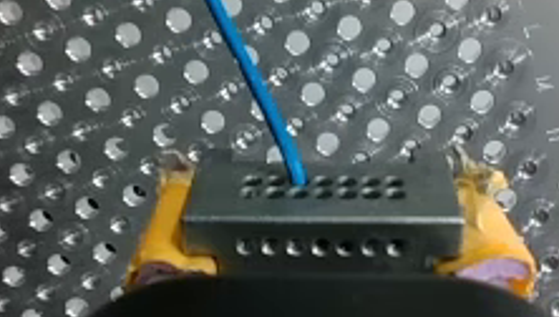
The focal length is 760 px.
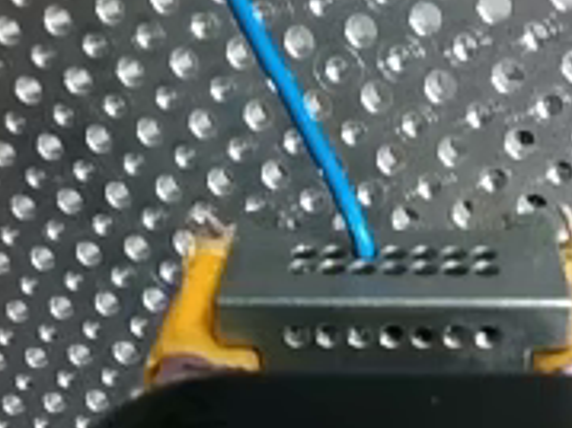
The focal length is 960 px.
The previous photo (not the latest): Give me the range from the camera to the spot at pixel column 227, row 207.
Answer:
0.113 m.
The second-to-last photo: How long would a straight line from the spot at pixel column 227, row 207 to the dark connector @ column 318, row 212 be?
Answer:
0.014 m.
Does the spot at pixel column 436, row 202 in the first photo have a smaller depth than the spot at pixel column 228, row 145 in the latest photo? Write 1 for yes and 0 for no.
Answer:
1
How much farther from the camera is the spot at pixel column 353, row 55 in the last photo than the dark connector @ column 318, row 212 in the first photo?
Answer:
0.172 m.
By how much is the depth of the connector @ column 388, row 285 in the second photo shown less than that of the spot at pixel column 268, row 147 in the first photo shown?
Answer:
0.193 m.
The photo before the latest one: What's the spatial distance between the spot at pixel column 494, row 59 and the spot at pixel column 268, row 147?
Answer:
0.097 m.
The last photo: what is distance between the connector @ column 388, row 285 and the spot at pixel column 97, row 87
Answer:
0.229 m.
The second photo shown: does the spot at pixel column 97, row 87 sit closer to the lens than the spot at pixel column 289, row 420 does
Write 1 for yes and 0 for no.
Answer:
0
